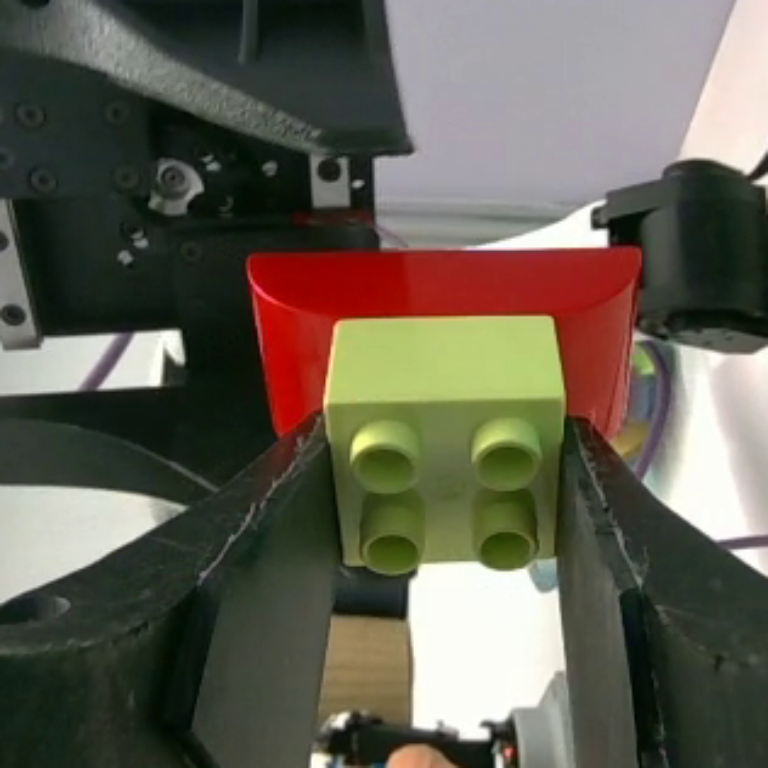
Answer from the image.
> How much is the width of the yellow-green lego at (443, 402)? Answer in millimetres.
31 millimetres
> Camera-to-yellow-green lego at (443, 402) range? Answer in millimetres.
125 millimetres
